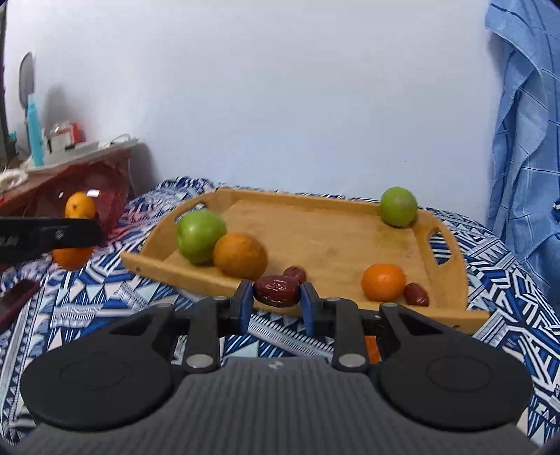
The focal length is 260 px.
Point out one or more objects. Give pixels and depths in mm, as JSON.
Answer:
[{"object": "wrinkled dark red dried date", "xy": [277, 289], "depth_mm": 135}, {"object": "large green apple", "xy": [200, 236], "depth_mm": 252}, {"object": "smaller green fruit", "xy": [398, 207], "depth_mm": 341}, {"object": "dull orange fruit", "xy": [240, 256], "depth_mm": 224}]

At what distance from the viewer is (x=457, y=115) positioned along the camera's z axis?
0.442 m

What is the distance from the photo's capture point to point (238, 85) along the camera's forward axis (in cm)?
54.9

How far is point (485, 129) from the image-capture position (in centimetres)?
42.9

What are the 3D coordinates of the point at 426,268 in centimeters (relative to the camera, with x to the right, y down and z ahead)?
(17.3, 5.3, 26.5)

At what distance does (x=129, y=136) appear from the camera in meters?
0.680

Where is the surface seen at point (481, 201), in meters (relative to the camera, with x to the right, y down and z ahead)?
(0.506, -0.053, 0.499)

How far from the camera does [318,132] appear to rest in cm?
55.2

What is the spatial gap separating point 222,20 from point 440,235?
657mm

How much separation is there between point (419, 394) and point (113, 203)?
48.1cm

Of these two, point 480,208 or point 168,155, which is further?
point 168,155

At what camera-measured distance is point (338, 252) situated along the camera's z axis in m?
0.303

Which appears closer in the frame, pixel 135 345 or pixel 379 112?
pixel 135 345

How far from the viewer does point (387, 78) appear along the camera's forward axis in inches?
18.09

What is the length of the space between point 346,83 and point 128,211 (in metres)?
0.532

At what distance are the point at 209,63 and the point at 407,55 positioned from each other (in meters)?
0.460

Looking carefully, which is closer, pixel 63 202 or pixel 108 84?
pixel 63 202

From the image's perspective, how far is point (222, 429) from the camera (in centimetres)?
3.5
